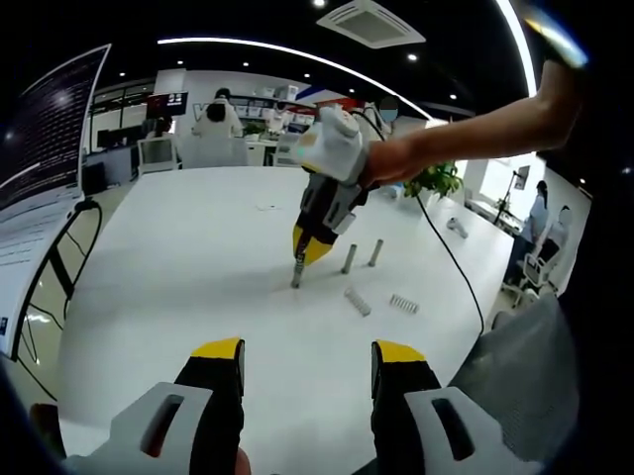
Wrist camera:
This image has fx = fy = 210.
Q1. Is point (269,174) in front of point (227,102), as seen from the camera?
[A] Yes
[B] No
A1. A

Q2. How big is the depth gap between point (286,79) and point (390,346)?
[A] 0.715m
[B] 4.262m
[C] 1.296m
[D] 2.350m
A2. B

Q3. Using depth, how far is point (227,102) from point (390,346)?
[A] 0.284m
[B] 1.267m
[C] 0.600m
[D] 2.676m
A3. D

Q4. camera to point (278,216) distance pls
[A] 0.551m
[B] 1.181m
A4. A

